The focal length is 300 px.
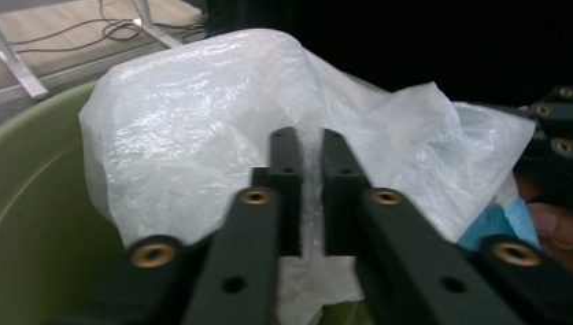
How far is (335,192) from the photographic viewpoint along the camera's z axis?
0.078m

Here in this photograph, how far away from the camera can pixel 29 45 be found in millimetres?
1634

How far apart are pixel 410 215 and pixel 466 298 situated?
22mm

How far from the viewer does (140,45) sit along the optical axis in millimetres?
1754

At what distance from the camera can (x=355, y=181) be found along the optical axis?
0.078 metres

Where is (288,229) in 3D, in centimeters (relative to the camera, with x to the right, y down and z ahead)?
(0.1, 1.8, 8.0)

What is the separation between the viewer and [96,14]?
194.6cm

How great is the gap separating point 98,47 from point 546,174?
6.839 ft

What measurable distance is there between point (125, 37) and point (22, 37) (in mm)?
530

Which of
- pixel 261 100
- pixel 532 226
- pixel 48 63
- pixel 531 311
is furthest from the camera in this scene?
pixel 48 63

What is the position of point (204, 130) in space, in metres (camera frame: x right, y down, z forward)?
(-0.033, -0.013, 0.119)

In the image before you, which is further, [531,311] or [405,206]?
[405,206]

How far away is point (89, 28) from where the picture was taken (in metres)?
1.829

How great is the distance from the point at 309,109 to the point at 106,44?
80.57 inches

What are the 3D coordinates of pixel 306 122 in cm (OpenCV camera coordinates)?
(0.8, -1.5, 11.5)

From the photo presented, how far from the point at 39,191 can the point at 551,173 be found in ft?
0.885

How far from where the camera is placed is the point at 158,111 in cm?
12.7

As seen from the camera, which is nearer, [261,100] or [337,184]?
[337,184]

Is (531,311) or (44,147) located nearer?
(531,311)

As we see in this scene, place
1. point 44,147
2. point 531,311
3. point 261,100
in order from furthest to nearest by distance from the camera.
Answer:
1. point 44,147
2. point 261,100
3. point 531,311

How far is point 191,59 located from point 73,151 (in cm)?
11.1

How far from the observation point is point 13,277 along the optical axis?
15.5cm

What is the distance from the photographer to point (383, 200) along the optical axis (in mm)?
72
